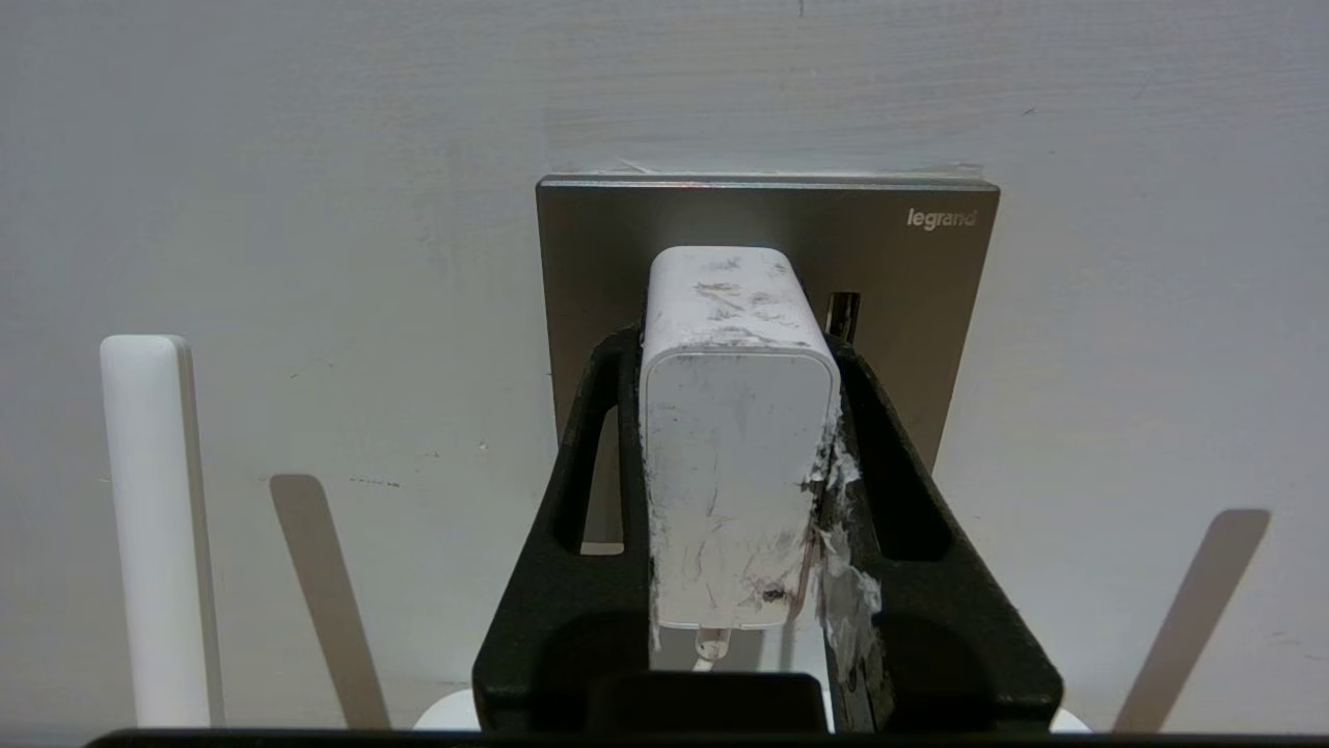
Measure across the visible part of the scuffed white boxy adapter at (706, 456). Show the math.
True span ≈ 2.7 cm
Opposite edges: (643, 456), (821, 456)
Span in pixels = 821 - 643 = 178 px
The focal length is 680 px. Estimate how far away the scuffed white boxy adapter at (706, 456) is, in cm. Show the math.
Distance = focal length × true span / span in pixels = 680 × 2.7 / 178 = 10.3 cm
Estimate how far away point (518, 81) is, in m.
0.132
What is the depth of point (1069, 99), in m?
0.132
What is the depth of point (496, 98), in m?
0.134
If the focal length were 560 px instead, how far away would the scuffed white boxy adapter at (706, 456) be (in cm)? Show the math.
Distance = focal length × true span / span in pixels = 560 × 2.7 / 178 = 8.5 cm
